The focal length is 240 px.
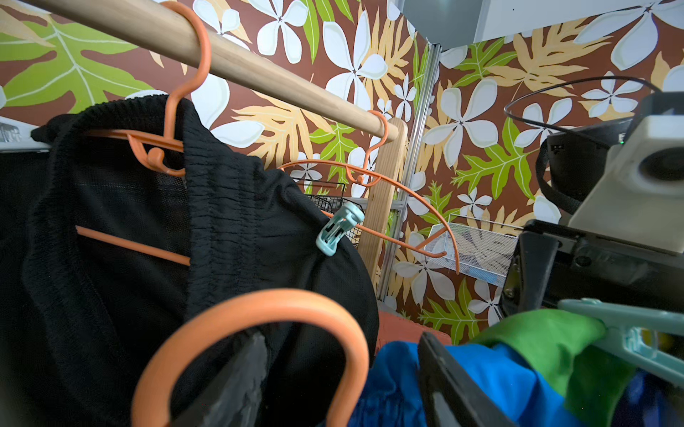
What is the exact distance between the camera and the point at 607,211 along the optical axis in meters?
0.151

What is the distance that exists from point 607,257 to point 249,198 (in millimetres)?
235

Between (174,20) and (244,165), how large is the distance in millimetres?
100

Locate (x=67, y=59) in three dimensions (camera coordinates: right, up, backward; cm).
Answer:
(-36.5, 19.1, -32.0)

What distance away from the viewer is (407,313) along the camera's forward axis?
98.1 centimetres

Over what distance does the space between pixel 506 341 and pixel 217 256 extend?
0.175 metres

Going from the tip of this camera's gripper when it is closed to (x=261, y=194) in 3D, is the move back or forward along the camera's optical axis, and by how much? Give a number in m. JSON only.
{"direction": "forward", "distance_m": 0.080}

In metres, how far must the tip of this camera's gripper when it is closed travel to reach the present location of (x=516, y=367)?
0.077

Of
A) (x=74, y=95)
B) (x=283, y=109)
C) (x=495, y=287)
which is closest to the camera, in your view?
(x=74, y=95)

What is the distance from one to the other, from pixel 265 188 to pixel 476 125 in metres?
0.823

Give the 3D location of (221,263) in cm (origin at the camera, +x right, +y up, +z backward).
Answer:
(-8.3, -3.4, -16.8)

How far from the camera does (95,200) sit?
21.5cm

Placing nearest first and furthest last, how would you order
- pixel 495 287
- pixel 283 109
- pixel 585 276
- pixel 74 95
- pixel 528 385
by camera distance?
1. pixel 528 385
2. pixel 585 276
3. pixel 74 95
4. pixel 283 109
5. pixel 495 287

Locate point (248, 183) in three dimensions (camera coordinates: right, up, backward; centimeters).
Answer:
(-6.5, 1.9, -17.1)

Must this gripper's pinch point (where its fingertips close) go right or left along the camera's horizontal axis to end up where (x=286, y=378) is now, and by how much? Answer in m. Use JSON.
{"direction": "left", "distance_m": 0.043}

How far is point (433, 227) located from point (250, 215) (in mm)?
815

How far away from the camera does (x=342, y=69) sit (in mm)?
619

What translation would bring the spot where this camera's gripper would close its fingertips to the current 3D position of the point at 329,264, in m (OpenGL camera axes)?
(-0.009, 0.011, -0.094)

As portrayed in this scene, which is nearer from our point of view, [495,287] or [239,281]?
[239,281]

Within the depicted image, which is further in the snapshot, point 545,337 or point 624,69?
point 624,69

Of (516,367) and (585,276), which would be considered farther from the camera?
(585,276)

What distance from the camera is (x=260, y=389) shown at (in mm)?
89

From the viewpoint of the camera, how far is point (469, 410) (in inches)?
2.37

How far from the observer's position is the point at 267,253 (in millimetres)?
183

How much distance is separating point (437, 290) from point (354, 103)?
67.6cm

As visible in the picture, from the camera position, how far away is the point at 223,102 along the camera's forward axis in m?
0.457

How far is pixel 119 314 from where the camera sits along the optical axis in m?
0.229
